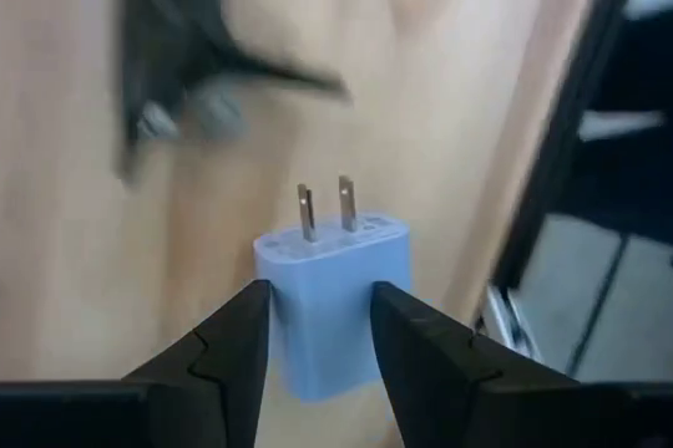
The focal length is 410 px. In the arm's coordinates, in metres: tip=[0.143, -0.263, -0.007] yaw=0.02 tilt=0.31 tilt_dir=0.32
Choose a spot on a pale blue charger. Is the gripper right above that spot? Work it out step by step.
Pale blue charger: at (333, 299)
Spot straight below the gripper: (321, 298)
Offset right in the image ~ -0.002 m
Offset up in the image ~ 0.005 m
Image right, in the arm's axes = (cos(yaw), sin(yaw)) = (cos(0.02), sin(0.02)) = (1.000, 0.020)
Image up, in the arm's axes = (-sin(yaw), cos(yaw)) = (-0.020, 1.000)
Move = offset right * image right + offset up * image up = -0.002 * (1.000, 0.020) + 0.005 * (-0.020, 1.000) = (-0.002, 0.005) m
Target = tip + move = (0.143, -0.263) + (-0.002, 0.005) = (0.141, -0.258) m
Length of the move = sqrt((-0.002)**2 + 0.005**2) = 0.005 m
Lined up (within 0.02 m)? 0.005 < 0.02, so yes
